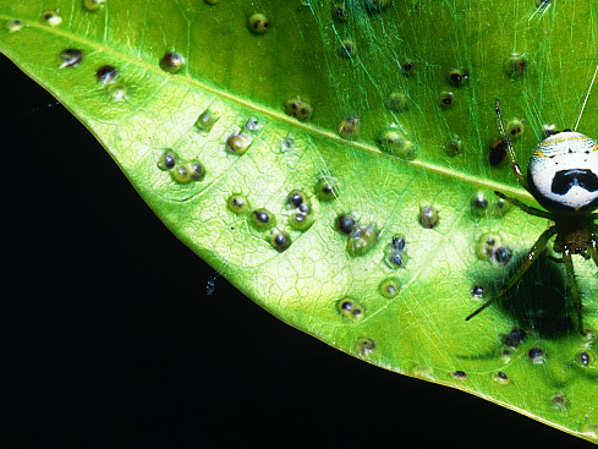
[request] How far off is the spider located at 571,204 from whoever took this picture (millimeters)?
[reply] 74 millimeters
